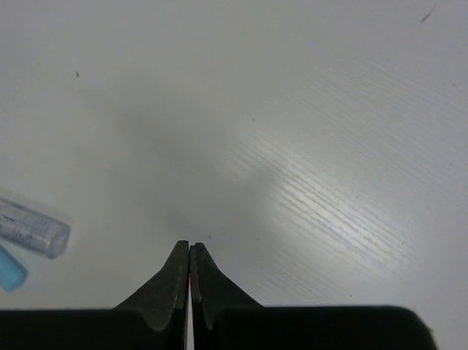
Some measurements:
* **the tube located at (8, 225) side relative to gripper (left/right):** left
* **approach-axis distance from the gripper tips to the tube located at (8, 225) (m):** 0.107
